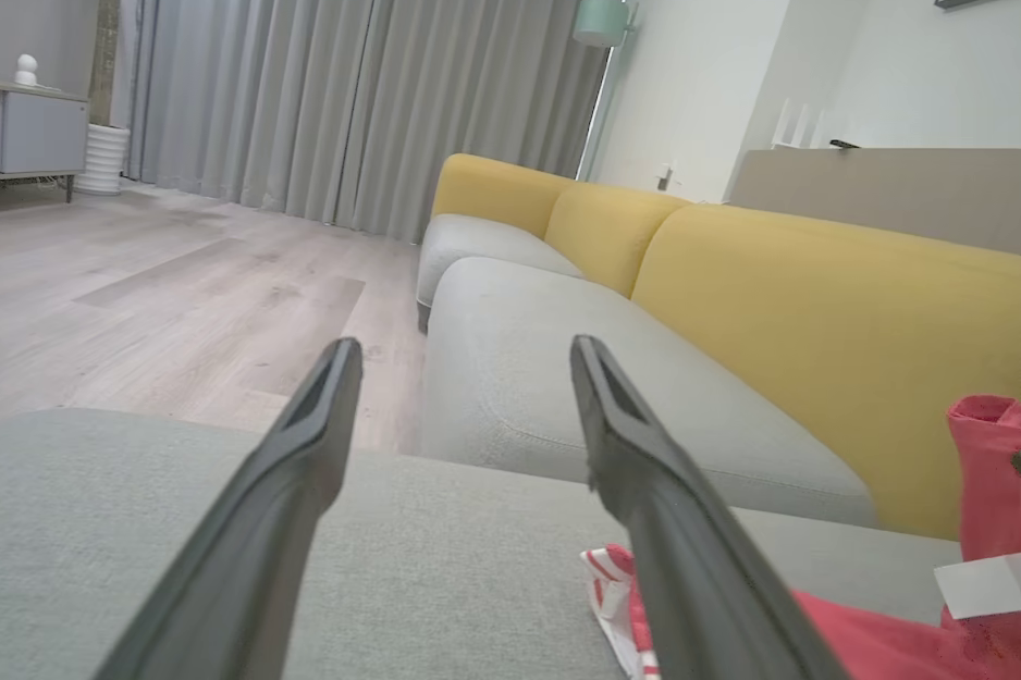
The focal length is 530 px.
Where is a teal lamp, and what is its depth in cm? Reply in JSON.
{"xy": [604, 14], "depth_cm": 290.8}
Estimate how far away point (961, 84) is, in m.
1.320
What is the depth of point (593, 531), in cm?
38.1
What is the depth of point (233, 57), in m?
3.332
